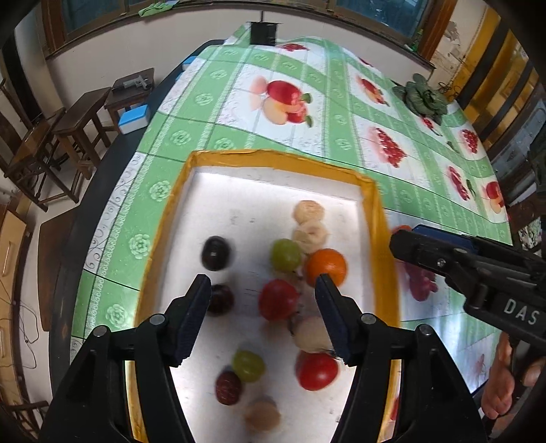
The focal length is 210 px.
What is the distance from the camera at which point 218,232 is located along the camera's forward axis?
184mm

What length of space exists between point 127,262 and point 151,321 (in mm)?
112

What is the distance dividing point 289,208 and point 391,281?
4.68 inches

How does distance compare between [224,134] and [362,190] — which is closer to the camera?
[362,190]

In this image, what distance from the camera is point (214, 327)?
5.92 inches

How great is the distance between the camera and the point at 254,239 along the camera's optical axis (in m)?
0.19

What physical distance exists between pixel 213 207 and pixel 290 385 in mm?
175

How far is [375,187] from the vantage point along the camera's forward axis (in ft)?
0.61

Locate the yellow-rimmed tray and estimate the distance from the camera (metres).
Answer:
(373, 204), 0.187 metres

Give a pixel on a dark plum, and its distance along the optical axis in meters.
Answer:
[214,253], 0.156 meters

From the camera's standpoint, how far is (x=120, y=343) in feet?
0.20

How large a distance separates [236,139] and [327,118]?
0.502 ft

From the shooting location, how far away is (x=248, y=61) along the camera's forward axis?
0.844 ft

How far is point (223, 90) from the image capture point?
0.776 feet

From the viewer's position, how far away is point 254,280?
17.2cm

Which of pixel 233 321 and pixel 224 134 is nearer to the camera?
pixel 233 321

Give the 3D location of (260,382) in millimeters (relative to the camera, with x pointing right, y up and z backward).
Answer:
(-1, -130, -135)

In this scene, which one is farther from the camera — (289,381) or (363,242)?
(363,242)

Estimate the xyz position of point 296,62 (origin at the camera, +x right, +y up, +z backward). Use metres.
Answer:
(0.058, 0.277, -0.280)
